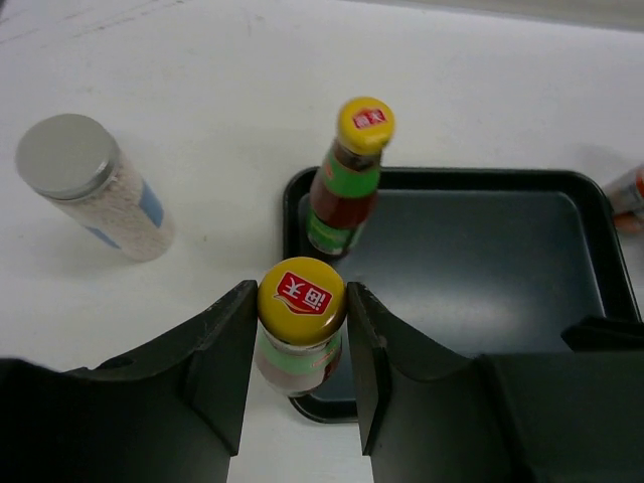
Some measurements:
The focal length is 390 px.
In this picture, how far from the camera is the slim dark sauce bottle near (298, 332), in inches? 5.3 inches
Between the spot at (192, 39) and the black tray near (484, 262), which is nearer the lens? The black tray near (484, 262)
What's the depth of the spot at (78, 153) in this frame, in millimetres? 248 millimetres
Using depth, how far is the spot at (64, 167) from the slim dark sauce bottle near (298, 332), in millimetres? 203 millimetres
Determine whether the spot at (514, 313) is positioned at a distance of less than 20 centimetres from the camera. No
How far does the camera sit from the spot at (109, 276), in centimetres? 37.3 centimetres
